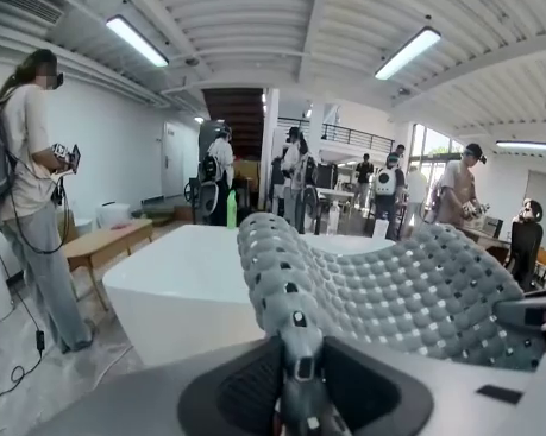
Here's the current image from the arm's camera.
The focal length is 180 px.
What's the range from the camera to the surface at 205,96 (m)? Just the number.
3.42
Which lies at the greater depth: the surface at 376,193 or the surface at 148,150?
surface at 148,150
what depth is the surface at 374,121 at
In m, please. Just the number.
7.33
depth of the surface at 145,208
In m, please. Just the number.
3.43
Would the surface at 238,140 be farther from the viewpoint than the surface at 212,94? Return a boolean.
True
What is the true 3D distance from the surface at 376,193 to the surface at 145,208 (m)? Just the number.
4.32
